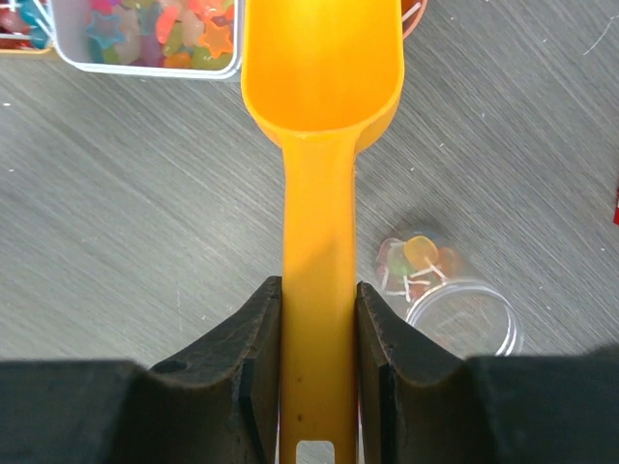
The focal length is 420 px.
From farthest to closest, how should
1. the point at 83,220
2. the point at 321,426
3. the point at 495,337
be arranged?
the point at 83,220 > the point at 495,337 > the point at 321,426

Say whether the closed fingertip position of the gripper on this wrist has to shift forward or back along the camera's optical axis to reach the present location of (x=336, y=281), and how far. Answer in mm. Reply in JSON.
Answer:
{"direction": "back", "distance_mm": 32}

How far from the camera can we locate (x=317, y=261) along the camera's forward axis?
0.388 feet

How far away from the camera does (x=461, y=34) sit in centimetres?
28.3

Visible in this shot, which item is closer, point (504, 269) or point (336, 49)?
point (336, 49)

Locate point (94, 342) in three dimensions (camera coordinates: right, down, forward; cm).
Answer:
(-17.8, 9.2, 35.2)

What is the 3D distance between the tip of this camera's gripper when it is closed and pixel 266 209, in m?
0.18

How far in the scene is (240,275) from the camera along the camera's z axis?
335 millimetres

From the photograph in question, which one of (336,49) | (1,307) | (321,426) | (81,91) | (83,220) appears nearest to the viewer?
(321,426)

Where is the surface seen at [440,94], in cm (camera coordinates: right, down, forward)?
(9.4, -9.8, 29.5)

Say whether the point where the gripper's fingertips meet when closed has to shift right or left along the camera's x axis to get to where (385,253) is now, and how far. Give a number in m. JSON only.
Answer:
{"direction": "right", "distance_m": 0.054}

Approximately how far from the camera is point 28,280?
13.17 inches

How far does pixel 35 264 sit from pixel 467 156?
0.34 meters

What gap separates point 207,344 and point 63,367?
0.05 m

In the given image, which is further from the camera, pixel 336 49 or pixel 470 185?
pixel 470 185

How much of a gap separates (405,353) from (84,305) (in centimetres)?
33.1

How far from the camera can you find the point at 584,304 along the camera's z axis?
1.135 ft

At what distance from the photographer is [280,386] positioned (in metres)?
0.11

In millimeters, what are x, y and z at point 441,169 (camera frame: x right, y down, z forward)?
(100, -47, 311)

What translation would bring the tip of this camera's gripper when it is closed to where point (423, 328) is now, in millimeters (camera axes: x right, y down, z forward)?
(59, 33, 78)

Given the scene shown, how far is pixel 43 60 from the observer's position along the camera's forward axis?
0.940 feet

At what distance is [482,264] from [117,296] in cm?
29.5

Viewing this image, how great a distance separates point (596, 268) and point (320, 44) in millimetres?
322

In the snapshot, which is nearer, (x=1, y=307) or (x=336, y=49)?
(x=336, y=49)

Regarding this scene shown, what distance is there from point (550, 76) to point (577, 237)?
0.424ft

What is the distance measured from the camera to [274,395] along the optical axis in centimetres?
10.4

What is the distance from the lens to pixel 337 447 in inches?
4.26
